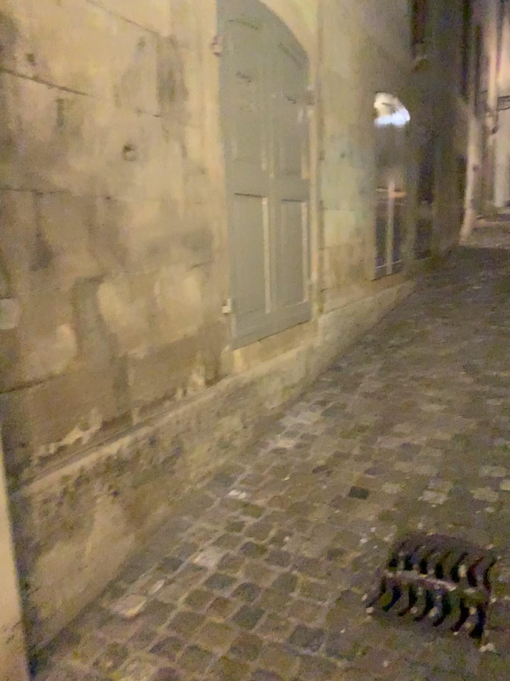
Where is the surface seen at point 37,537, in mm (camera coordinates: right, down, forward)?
(-676, 636, 1754)

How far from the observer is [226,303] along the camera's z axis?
2.79 meters

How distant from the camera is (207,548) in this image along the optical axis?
7.23 feet

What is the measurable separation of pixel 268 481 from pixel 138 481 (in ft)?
2.30

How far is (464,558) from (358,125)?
140 inches

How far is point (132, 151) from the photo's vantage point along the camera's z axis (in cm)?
210

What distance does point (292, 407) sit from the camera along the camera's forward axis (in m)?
3.49

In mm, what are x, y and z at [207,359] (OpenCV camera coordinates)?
(-221, 123, 2662)

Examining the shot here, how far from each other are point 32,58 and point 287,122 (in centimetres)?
192

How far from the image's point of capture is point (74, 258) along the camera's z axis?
1865 mm

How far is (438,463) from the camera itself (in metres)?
2.76

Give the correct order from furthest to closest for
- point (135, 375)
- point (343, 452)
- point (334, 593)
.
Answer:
point (343, 452), point (135, 375), point (334, 593)

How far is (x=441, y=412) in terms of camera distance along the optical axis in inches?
131

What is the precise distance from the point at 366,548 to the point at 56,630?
1152mm

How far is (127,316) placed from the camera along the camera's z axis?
84.0 inches

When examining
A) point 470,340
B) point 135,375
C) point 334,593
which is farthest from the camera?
point 470,340

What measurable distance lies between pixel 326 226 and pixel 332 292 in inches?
20.0

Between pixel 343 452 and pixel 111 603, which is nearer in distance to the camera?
pixel 111 603

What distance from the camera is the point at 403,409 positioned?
11.1 feet

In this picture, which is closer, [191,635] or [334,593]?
[191,635]

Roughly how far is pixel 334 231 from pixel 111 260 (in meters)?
2.52

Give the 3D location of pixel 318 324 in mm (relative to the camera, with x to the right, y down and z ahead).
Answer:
(459, -60, 3977)
